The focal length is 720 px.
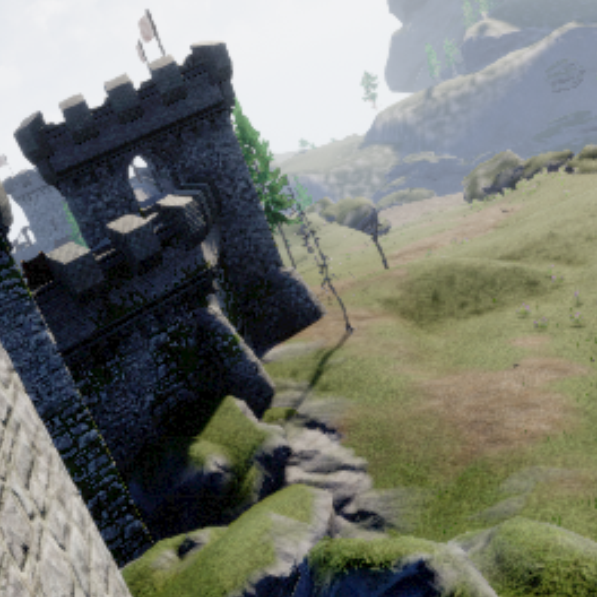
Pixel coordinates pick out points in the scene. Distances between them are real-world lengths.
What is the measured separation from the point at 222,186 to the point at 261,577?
26.0m

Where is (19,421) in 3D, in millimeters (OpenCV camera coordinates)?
(-2544, 1116, 6182)

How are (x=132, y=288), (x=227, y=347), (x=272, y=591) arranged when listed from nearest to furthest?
(x=272, y=591)
(x=132, y=288)
(x=227, y=347)

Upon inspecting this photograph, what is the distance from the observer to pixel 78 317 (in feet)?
92.0

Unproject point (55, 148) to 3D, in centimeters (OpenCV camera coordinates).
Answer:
(-1295, -783, 3766)

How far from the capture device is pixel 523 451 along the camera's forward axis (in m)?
23.6

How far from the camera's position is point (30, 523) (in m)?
5.21

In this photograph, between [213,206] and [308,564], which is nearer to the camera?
[308,564]

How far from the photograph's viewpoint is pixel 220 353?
3261 centimetres

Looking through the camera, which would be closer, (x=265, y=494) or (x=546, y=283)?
(x=265, y=494)

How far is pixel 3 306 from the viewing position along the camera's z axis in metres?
21.4

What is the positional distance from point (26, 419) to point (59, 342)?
22105 mm

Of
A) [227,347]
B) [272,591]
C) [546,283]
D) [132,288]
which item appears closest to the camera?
[272,591]

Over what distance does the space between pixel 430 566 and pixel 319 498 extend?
20082 millimetres

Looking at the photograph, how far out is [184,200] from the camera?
31946 millimetres

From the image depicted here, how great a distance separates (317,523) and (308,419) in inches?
314

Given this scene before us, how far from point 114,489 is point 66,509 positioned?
59.8 feet

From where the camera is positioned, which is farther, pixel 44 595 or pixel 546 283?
pixel 546 283

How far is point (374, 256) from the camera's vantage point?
6413 cm

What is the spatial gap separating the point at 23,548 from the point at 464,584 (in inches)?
128

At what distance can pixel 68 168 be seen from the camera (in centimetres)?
3799

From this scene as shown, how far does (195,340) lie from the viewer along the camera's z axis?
106 ft

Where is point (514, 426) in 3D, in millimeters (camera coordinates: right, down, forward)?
(7004, 4391, 25198)
